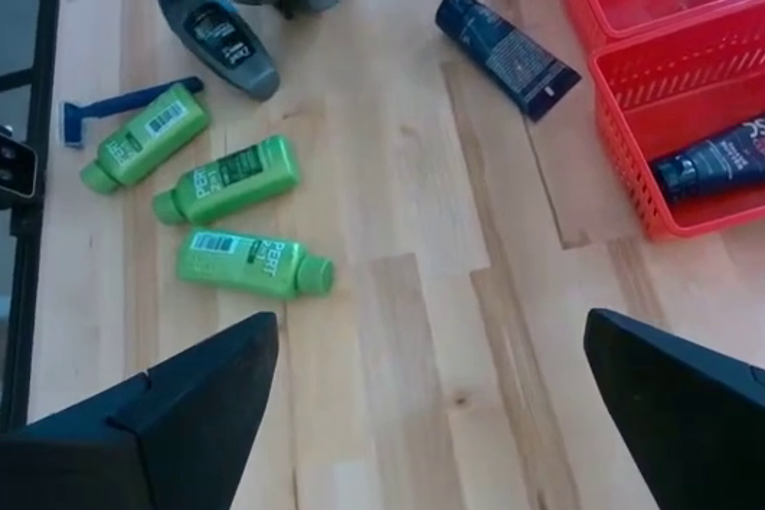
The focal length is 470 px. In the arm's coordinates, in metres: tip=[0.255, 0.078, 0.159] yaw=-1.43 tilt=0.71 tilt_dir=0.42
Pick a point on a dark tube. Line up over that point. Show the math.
Dark tube: pixel (510, 55)
Going straight down, the gripper lands at: (484, 383)
Offset right in the image ≈ 0.028 m
Offset up in the image ≈ 0.207 m
Image right, in the arm's axes = (cos(yaw), sin(yaw)) = (cos(-1.43), sin(-1.43)) = (0.140, -0.990)
Image up, in the arm's axes = (-sin(yaw), cos(yaw)) = (0.990, 0.140)
Move = offset right × image right + offset up × image up = 0.028 × (0.140, -0.990) + 0.207 × (0.990, 0.140) = (0.209, 0.001) m
New position = tip + move = (0.255, 0.078) + (0.209, 0.001) = (0.464, 0.079) m
Length of the move = √(0.209² + 0.001²) = 0.209 m
Lined up before moving (within 0.02 m)? 0.209 ≥ 0.02, so no
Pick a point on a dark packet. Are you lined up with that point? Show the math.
Dark packet: pixel (734, 151)
Going straight down, the gripper lands at: (484, 383)
Offset right in the image ≈ 0.145 m
Offset up in the image ≈ 0.122 m
Image right, in the arm's axes = (cos(yaw), sin(yaw)) = (cos(-1.43), sin(-1.43)) = (0.140, -0.990)
Image up, in the arm's axes = (-sin(yaw), cos(yaw)) = (0.990, 0.140)
Move = offset right × image right + offset up × image up = 0.145 × (0.140, -0.990) + 0.122 × (0.990, 0.140) = (0.141, -0.126) m
New position = tip + move = (0.255, 0.078) + (0.141, -0.126) = (0.396, -0.048) m
Length of the move = √(0.141² + (-0.126)²) = 0.189 m
Lined up (within 0.02 m)? 0.189 ≥ 0.02, so no
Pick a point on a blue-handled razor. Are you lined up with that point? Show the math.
Blue-handled razor: pixel (124, 104)
Going straight down, the gripper lands at: (484, 383)
Offset right in the image ≈ -0.264 m
Offset up in the image ≈ 0.210 m
Image right, in the arm's axes = (cos(yaw), sin(yaw)) = (cos(-1.43), sin(-1.43)) = (0.140, -0.990)
Image up, in the arm's axes = (-sin(yaw), cos(yaw)) = (0.990, 0.140)
Move = offset right × image right + offset up × image up = -0.264 × (0.140, -0.990) + 0.210 × (0.990, 0.140) = (0.171, 0.291) m
New position = tip + move = (0.255, 0.078) + (0.171, 0.291) = (0.426, 0.369) m
Length of the move = √(0.171² + 0.291²) = 0.338 m
Lined up (within 0.02 m)? 0.338 ≥ 0.02, so no
